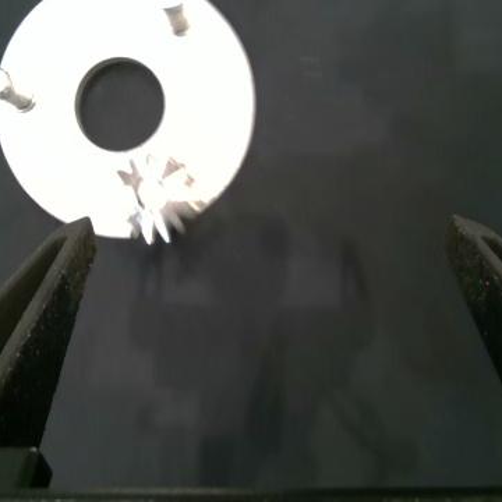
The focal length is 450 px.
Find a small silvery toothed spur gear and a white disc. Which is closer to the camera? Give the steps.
Small silvery toothed spur gear: at (170, 204), depth ≈ 21.8 cm
White disc: at (77, 35), depth ≈ 24.0 cm
Comparison: 21.8 < 24.0
Answer: small silvery toothed spur gear
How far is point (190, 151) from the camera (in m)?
0.24
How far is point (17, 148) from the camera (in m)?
0.25
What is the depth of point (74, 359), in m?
0.26
